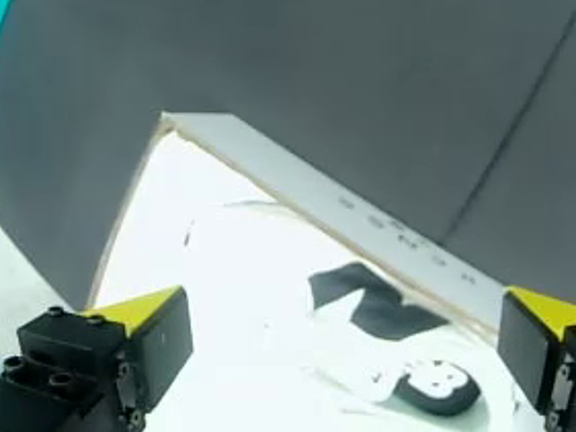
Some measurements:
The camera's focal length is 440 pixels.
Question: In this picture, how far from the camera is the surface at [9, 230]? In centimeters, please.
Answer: 53.2 cm

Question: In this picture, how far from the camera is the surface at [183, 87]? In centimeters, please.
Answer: 38.6 cm

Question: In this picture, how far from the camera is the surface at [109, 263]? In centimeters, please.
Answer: 32.9 cm

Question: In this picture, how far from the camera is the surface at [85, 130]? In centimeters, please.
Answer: 44.1 cm

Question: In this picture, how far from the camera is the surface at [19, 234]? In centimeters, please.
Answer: 52.4 cm

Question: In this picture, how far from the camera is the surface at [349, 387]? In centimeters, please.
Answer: 28.0 cm

